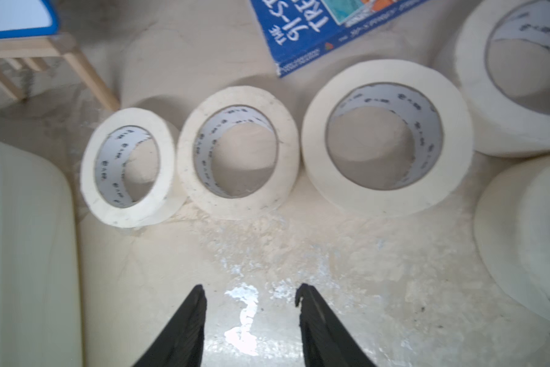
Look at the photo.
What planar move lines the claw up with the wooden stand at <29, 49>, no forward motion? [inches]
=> 8.3 inches to the left and 4.2 inches up.
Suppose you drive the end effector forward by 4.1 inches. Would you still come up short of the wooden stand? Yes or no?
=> Yes.
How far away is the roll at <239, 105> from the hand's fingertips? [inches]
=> 5.9 inches away.
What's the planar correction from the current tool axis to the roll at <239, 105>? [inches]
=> Move 0.6 inches to the left and 2.4 inches up.
